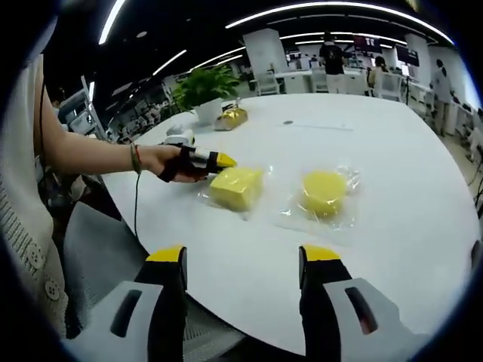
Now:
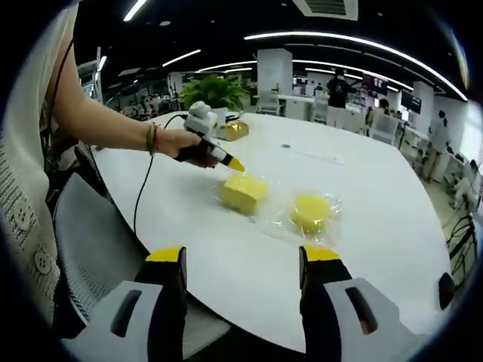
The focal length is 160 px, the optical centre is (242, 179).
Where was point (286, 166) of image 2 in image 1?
[290, 143]
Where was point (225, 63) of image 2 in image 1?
[215, 56]
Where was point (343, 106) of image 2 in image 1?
[341, 72]
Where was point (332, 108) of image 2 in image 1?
[331, 76]
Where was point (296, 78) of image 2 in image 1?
[289, 54]
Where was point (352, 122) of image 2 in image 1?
[354, 86]
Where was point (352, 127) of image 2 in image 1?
[356, 90]
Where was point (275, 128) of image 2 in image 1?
[275, 107]
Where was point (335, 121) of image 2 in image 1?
[337, 88]
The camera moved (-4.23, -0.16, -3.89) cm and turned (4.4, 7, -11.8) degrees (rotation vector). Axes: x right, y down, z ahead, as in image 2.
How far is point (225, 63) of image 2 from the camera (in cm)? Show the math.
In image 1: (215, 56)
Lens distortion: too large to triangulate
Depth ≈ 449.4 cm
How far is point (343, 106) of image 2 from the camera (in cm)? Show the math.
In image 1: (341, 72)
Lens distortion: too large to triangulate
Depth ≈ 219.5 cm
